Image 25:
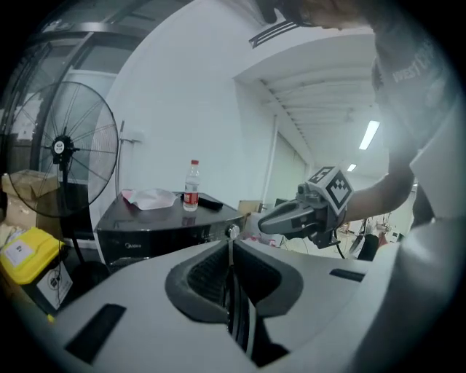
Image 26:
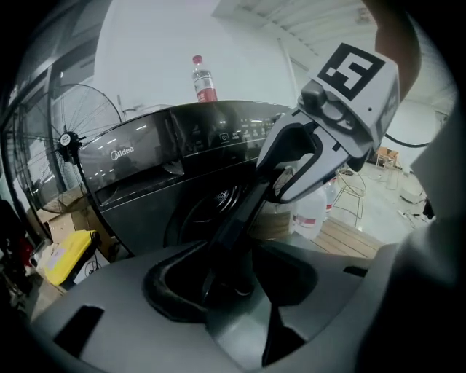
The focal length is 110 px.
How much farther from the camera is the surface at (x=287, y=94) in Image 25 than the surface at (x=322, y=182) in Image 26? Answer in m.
1.30
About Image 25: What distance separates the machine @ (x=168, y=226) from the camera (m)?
0.30
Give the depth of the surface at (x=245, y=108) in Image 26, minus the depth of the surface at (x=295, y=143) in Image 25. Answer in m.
-2.55
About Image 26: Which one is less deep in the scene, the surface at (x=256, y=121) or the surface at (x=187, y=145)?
surface at (x=187, y=145)
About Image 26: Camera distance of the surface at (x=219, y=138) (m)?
0.20
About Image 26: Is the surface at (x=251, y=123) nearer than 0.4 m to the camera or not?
Yes
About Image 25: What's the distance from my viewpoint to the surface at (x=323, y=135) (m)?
2.16
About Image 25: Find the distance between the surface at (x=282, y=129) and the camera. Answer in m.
2.17
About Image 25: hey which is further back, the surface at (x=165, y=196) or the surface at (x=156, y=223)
surface at (x=165, y=196)
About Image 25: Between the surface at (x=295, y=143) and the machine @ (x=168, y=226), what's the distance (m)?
3.45
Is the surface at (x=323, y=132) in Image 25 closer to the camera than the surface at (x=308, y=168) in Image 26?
No
